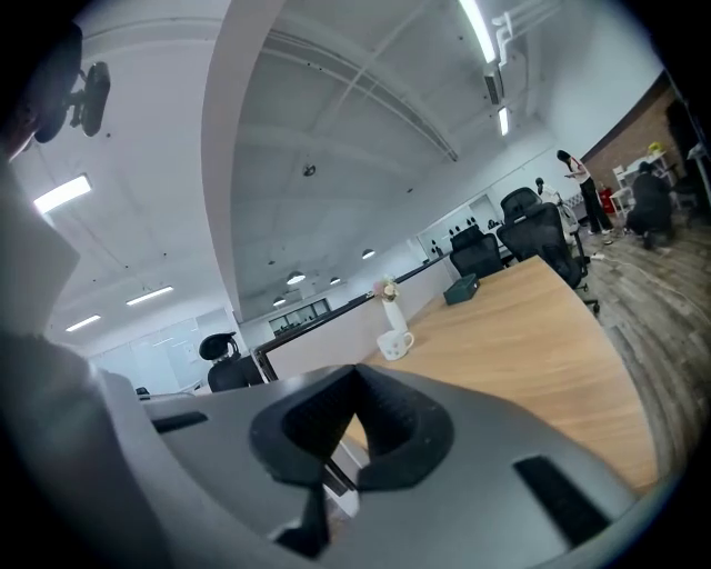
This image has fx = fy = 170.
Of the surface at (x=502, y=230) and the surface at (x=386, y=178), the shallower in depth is the surface at (x=502, y=230).
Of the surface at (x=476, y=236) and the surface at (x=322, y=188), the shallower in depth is the surface at (x=476, y=236).
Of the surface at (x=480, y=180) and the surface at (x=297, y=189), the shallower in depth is the surface at (x=297, y=189).
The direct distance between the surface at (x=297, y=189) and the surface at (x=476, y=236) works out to 3.3 meters.
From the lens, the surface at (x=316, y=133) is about 2.1 meters away.
